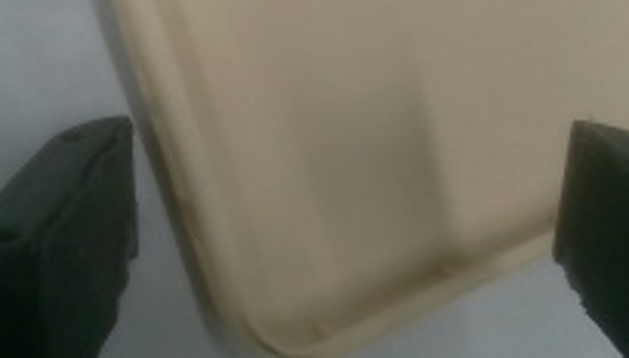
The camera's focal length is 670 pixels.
point (x=525, y=146) depth estimate:
13.6 cm
point (x=525, y=146) to point (x=507, y=199) dist:
1.1 cm
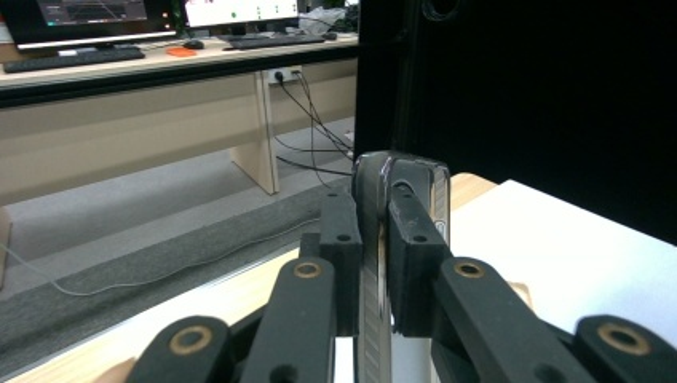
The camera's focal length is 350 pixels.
point (x=510, y=66) depth estimate:
109.1 cm
point (x=666, y=288) to point (x=230, y=136) dist:
156.3 cm
